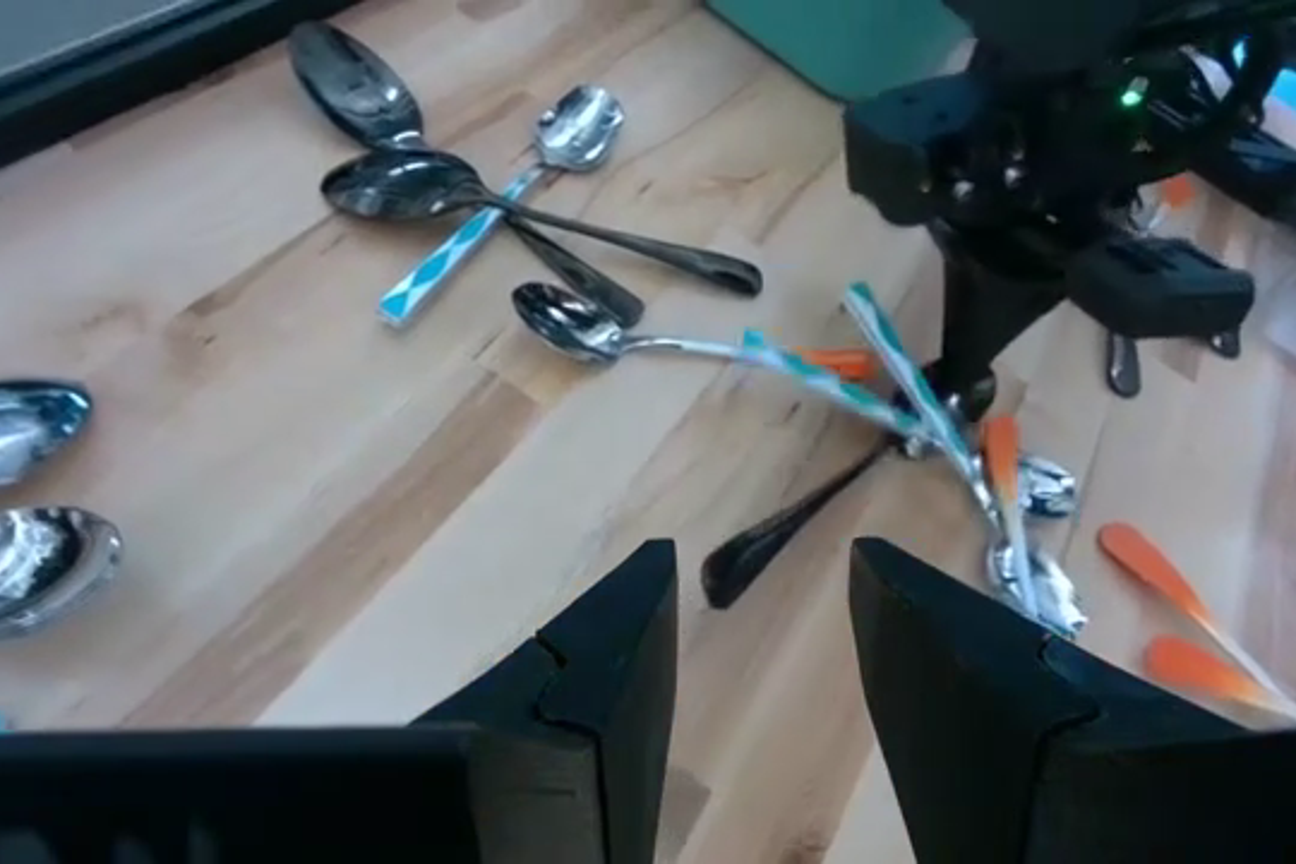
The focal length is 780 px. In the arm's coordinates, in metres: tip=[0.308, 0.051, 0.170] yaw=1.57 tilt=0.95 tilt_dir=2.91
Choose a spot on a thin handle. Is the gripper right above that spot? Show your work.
Thin handle: at (406, 298)
Spot straight below the gripper: (567, 779)
Gap right in the image ≈ -0.082 m
Gap up in the image ≈ 0.173 m
Image right, in the arm's axes = (cos(yaw), sin(yaw)) = (cos(1.57), sin(1.57)) = (0.001, 1.000)
Image up, in the arm's axes = (-sin(yaw), cos(yaw)) = (-1.000, 0.001)
Move = gap right * image right + gap up * image up = -0.082 * (0.001, 1.000) + 0.173 * (-1.000, 0.001) = (-0.173, -0.082) m
Target = tip + move = (0.308, 0.051) + (-0.173, -0.082) = (0.135, -0.031) m
Distance to move = sqrt((-0.173)^2 + (-0.082)^2) = 0.191 m
Lined up (within 0.02 m)? 0.191 >= 0.02, so no
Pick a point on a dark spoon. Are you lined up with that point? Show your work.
Dark spoon: at (394, 183)
Spot straight below the gripper: (567, 779)
Gap right in the image ≈ -0.099 m
Gap up in the image ≈ 0.236 m
Image right, in the arm's axes = (cos(yaw), sin(yaw)) = (cos(1.57), sin(1.57)) = (0.001, 1.000)
Image up, in the arm's axes = (-sin(yaw), cos(yaw)) = (-1.000, 0.001)
Move = gap right * image right + gap up * image up = -0.099 * (0.001, 1.000) + 0.236 * (-1.000, 0.001) = (-0.236, -0.099) m
Target = tip + move = (0.308, 0.051) + (-0.236, -0.099) = (0.072, -0.048) m
Distance to move = sqrt((-0.236)^2 + (-0.099)^2) = 0.256 m
Lined up (within 0.02 m)? 0.256 >= 0.02, so no
